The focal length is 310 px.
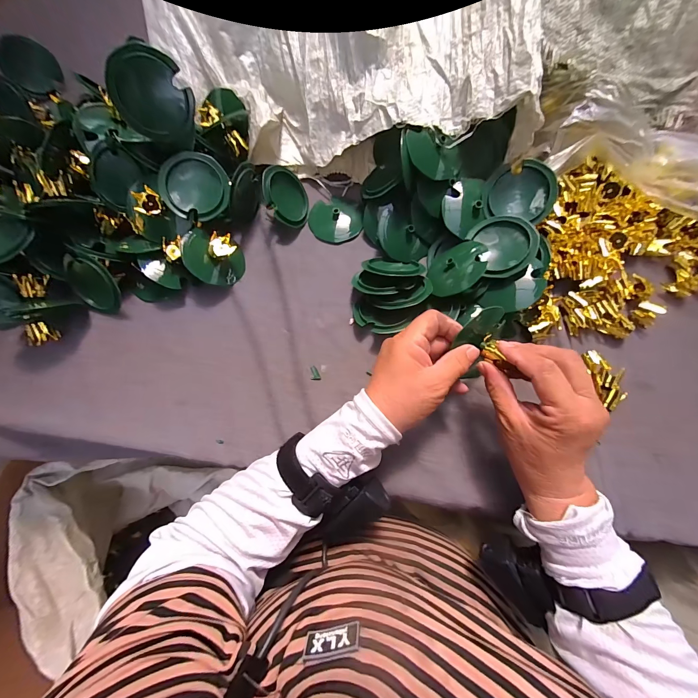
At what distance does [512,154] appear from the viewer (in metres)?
0.39

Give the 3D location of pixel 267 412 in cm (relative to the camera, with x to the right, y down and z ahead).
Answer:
(-9.1, 7.2, 34.5)

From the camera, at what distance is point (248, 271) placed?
1.321ft

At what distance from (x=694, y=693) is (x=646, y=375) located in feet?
0.92

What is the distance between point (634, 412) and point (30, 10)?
117.5 centimetres

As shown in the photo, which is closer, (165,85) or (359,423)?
(359,423)

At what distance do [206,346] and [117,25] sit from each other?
0.65m

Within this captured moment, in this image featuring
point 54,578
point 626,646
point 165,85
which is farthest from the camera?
point 54,578

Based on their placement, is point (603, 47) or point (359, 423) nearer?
point (359, 423)

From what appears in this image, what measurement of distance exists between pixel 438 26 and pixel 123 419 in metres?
0.60

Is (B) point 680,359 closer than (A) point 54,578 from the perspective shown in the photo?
Yes

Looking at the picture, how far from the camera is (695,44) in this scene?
1.151ft

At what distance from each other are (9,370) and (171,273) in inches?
8.82

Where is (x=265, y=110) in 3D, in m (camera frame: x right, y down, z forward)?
(-0.105, -0.300, 0.386)

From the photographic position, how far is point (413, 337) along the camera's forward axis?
10.51 inches

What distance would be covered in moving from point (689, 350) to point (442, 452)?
13.40 inches

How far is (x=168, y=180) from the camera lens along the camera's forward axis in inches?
13.93

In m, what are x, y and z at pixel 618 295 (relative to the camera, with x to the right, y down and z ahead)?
(0.328, -0.065, 0.373)

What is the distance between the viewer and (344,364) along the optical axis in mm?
363

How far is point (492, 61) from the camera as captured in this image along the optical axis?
0.34 m

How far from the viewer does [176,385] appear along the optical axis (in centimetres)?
35.3

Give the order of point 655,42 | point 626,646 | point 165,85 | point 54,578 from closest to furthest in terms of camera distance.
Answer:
point 626,646 < point 165,85 < point 655,42 < point 54,578

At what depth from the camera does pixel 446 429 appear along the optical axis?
336 millimetres
